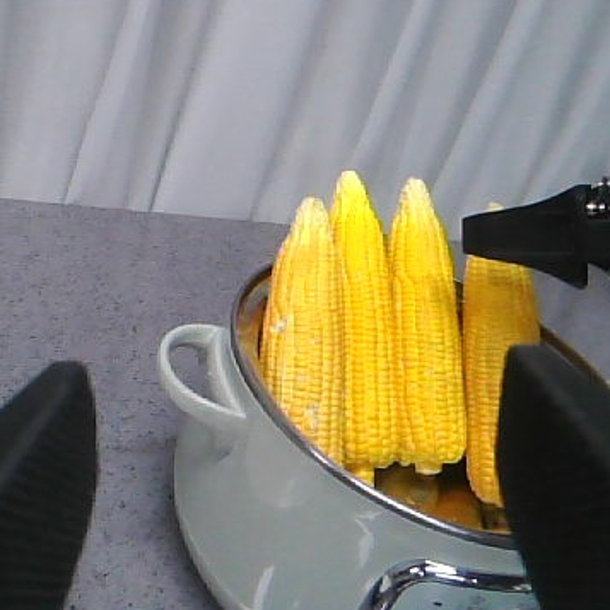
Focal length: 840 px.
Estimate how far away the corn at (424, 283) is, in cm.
52.9
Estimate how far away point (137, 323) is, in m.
0.66
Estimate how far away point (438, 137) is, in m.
0.92
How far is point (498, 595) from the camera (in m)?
0.37
